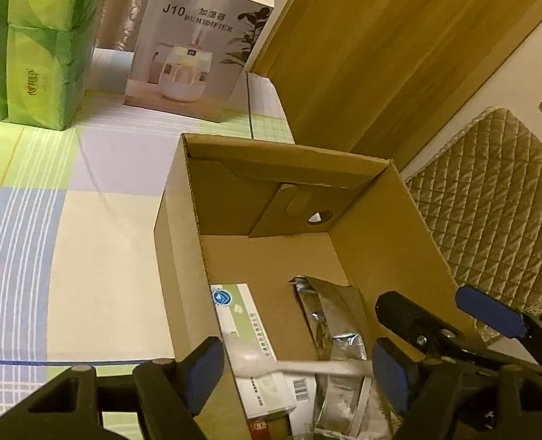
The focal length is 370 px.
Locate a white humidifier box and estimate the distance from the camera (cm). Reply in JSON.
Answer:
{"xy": [201, 31], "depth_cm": 37.4}

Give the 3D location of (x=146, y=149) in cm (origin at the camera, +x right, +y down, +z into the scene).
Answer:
(-14.4, -8.3, 41.1)

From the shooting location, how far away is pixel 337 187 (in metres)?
0.359

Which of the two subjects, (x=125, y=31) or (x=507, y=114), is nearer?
(x=507, y=114)

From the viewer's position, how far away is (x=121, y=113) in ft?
1.401

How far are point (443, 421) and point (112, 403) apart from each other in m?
0.081

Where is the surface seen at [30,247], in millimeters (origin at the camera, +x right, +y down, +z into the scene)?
(-218, 19, 287)

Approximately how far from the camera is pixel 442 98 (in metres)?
0.748

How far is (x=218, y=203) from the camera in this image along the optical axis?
33.5cm

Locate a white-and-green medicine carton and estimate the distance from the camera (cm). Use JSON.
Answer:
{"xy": [239, 318], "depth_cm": 30.0}

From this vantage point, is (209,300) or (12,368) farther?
(12,368)

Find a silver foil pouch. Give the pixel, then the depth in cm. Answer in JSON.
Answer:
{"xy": [337, 330], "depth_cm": 29.5}

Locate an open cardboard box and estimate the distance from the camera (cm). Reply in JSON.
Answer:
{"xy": [176, 216], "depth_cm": 25.8}

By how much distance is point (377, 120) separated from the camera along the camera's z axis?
0.773 meters

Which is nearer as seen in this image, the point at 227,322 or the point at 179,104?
the point at 227,322

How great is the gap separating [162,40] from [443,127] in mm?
706

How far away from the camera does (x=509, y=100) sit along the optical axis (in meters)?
0.667

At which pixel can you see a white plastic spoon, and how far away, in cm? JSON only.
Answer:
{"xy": [287, 366], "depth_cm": 27.8}

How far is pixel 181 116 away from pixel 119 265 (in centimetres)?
22.9

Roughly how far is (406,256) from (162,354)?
23.9 cm

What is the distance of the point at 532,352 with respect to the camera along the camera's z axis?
16.7 centimetres

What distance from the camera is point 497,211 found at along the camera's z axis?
2.078 ft
